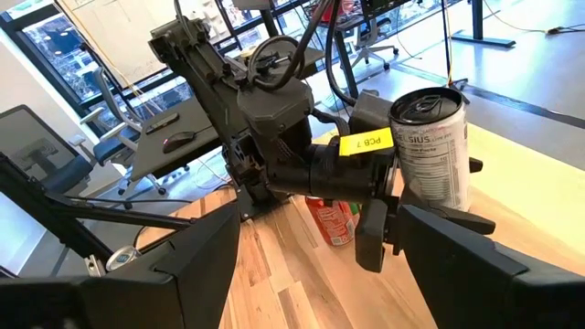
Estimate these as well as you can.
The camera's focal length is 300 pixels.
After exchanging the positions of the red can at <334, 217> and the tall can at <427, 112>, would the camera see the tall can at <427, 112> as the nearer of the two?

no

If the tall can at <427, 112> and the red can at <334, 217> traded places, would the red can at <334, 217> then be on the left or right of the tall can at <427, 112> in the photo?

right

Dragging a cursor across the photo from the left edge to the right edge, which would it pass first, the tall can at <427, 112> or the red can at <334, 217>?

the red can

